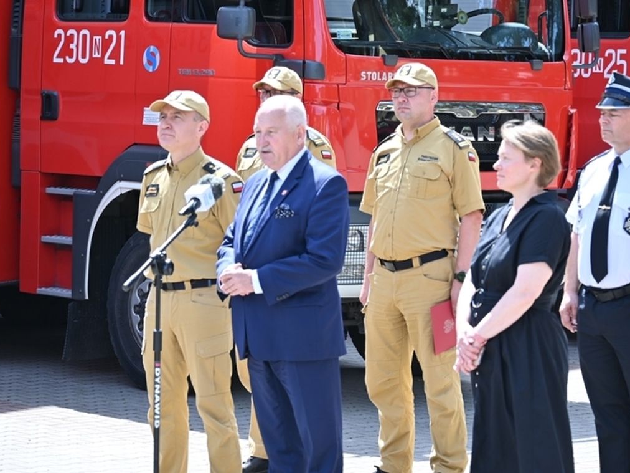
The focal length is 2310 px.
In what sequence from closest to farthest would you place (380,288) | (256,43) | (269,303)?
(269,303), (380,288), (256,43)

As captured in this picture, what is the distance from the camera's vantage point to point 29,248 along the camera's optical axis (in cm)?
1575

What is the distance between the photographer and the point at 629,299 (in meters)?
9.92

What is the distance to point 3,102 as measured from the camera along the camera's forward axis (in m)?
15.8

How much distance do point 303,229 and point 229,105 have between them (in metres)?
4.91

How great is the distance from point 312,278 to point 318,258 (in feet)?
0.28

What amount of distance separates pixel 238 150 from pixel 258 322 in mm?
4837

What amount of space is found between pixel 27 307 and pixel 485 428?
10.6 meters

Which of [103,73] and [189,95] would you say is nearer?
[189,95]

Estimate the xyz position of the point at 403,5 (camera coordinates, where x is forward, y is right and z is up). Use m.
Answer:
(14.54, 0.56, 1.45)

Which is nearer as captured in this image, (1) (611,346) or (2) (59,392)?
(1) (611,346)

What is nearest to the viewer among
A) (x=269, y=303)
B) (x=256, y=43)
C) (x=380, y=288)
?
(x=269, y=303)

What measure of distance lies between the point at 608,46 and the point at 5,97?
5.94 meters

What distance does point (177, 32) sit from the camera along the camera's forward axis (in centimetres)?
1435

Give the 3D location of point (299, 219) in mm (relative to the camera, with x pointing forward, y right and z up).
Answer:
(9120, -60, 69)

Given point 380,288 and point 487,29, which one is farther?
point 487,29

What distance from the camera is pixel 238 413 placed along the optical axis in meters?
14.4

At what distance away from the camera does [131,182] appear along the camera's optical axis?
14.6m

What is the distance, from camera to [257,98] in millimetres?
14039

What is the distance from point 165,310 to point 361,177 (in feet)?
13.2

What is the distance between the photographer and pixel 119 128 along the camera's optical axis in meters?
14.8

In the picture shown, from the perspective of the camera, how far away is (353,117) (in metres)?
14.1

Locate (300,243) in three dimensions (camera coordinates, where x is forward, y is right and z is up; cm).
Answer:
(917, -6, -3)
